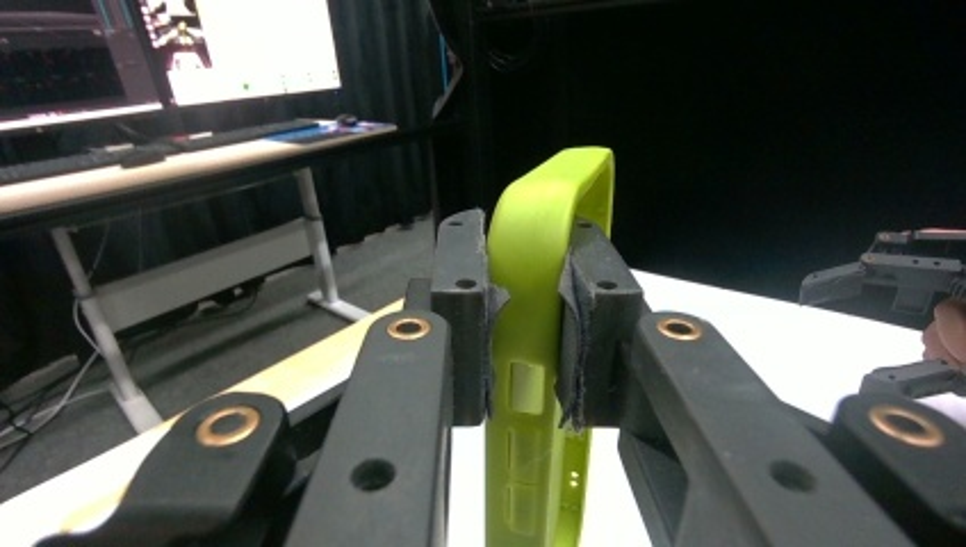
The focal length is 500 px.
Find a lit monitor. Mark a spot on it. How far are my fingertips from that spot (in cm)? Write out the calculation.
Where the fingertips would meet: at (526, 282), depth: about 11.2 cm
Lit monitor: at (238, 46), depth: about 155.1 cm
Forward = object depth - fingertip depth = 155.1 - 11.2 = 143.9 cm
Right of the fingertips: about -78.2 cm
Down from the fingertips: about -72.0 cm
Straight-line distance = sqrt(forward^2 + right^2 + down^2) = sqrt(143.9^2 + (-78.2)^2 + (-72.0)^2) = 178.9 cm
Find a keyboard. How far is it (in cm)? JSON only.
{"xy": [244, 135], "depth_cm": 149.6}
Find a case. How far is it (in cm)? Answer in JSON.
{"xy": [536, 343], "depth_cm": 9.9}
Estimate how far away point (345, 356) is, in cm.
55.1
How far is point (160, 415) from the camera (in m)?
1.478
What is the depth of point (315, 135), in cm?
147.7
